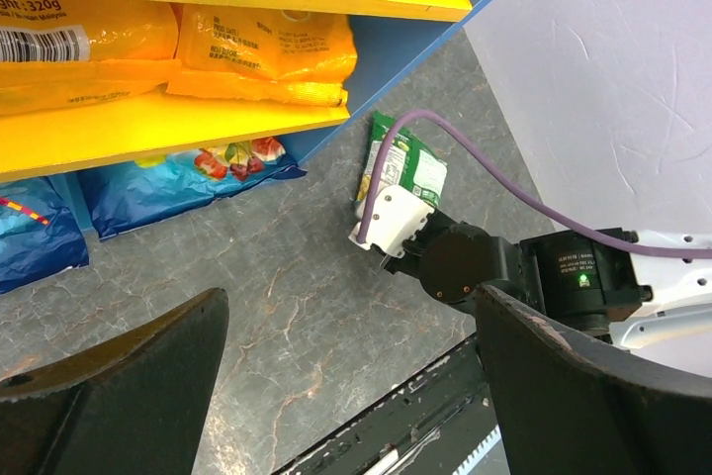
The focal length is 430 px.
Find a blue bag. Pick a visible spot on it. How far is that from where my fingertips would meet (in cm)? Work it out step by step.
Where the fingertips would meet: at (349, 292), depth ≈ 14.9 cm
Blue bag: at (139, 192), depth ≈ 33.9 cm
Ahead = object depth − fingertip depth = 33.9 − 14.9 = 19.0 cm
Right of the fingertips ≈ -16.9 cm
Down from the fingertips ≈ -5.6 cm
Total distance = √(ahead² + right² + down²) = √(19.0² + (-16.9)² + (-5.6)²) = 26.0 cm
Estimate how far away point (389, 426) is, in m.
0.459
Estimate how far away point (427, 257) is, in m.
0.339
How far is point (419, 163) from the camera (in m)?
0.583
